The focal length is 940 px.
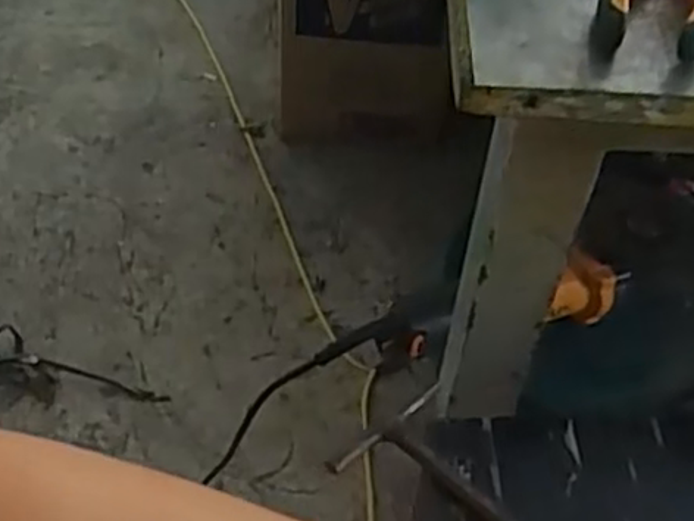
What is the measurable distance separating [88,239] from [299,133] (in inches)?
14.44

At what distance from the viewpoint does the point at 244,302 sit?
1.290m

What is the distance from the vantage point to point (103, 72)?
159.4 centimetres

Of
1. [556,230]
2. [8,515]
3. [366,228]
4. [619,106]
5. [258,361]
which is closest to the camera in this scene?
[8,515]

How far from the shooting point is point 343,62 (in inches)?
54.69

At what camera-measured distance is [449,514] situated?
48.4cm

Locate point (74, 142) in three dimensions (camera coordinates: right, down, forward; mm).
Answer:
(-438, -190, 1474)

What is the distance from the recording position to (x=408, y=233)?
1.366 metres

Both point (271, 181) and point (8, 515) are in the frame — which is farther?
point (271, 181)

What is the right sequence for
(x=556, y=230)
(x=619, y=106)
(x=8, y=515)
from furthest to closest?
(x=556, y=230) → (x=619, y=106) → (x=8, y=515)

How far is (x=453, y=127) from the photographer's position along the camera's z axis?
143.2 centimetres

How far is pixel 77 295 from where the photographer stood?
51.01 inches

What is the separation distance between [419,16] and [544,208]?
867 mm

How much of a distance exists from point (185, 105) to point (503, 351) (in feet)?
3.252

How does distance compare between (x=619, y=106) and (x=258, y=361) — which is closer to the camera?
(x=619, y=106)

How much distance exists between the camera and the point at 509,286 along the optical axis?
0.602m

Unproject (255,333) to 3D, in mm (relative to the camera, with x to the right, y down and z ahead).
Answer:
(-125, 98, 1269)

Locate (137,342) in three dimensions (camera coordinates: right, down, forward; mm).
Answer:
(-284, 110, 1258)

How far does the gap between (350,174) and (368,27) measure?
22.2cm

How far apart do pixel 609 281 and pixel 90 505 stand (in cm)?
63.1

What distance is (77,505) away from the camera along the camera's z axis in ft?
0.957

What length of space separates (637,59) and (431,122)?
39.37 inches
